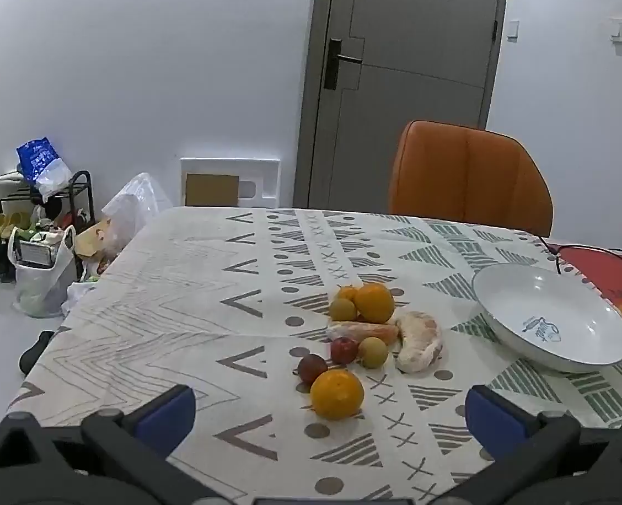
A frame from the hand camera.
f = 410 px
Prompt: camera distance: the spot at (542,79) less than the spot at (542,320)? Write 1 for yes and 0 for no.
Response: 0

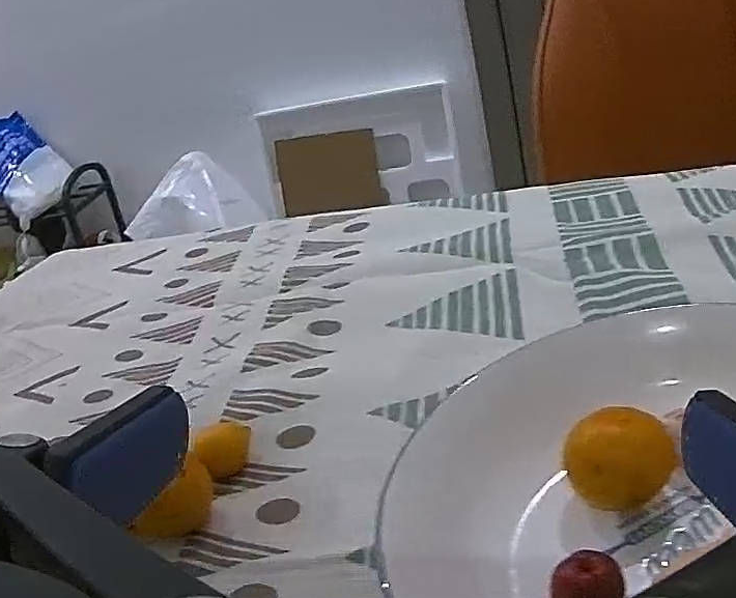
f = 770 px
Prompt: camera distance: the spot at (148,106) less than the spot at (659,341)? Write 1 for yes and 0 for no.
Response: 0

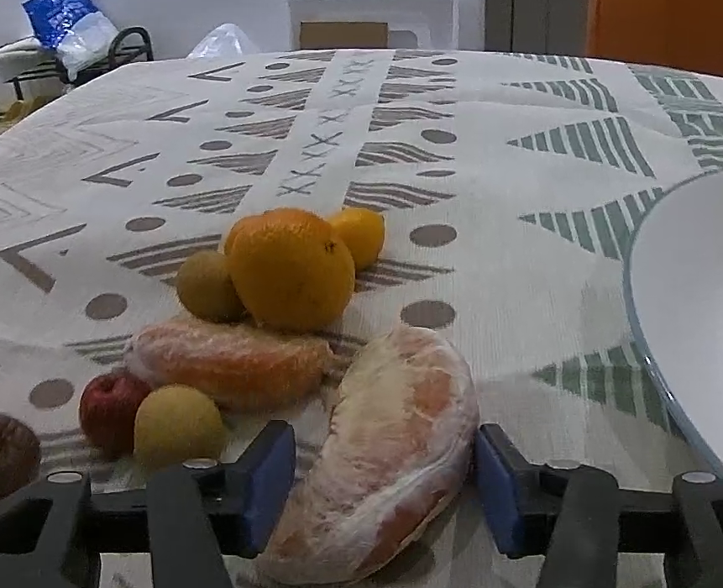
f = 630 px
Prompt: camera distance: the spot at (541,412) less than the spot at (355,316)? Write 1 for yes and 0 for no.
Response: 1

